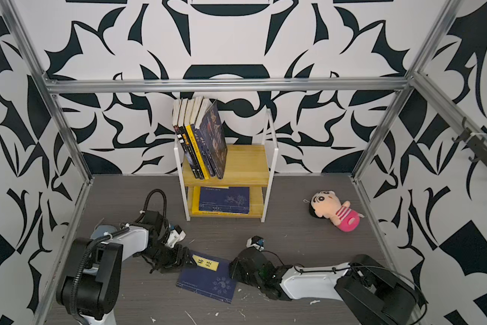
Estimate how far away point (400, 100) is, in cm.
99.0
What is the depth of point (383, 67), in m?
0.93
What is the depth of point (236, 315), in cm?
86.8
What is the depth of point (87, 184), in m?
1.26
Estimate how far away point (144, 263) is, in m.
0.80
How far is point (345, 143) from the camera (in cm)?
117.4
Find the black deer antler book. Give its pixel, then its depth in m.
(192, 154), 0.860 m
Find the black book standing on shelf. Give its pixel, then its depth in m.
(178, 129), 0.798 m
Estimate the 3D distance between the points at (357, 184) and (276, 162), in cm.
64.3
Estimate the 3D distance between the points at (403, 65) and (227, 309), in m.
0.97
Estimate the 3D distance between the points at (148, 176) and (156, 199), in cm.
36.7
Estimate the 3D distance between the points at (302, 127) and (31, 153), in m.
0.96
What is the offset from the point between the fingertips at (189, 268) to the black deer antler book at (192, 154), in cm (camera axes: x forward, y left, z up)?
-7.0, -1.7, 35.8
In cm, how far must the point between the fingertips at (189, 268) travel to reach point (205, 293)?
9.5
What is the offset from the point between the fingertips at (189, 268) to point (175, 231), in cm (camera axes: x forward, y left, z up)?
-1.3, 4.3, 12.2
